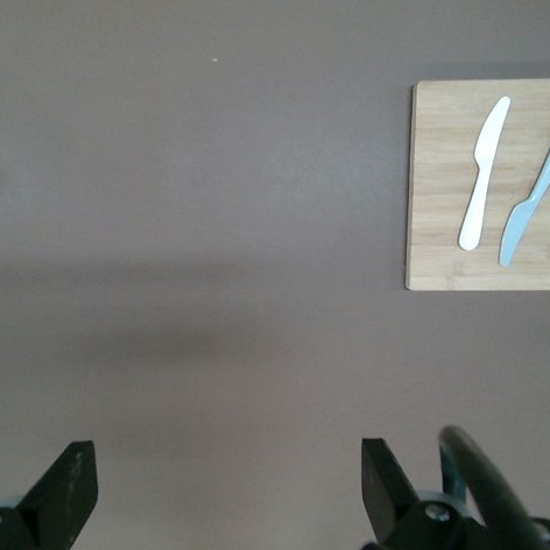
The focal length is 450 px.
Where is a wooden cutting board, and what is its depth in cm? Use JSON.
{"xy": [517, 187], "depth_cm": 51.6}
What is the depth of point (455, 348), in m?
0.560
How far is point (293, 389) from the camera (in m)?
0.575
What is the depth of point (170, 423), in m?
0.588
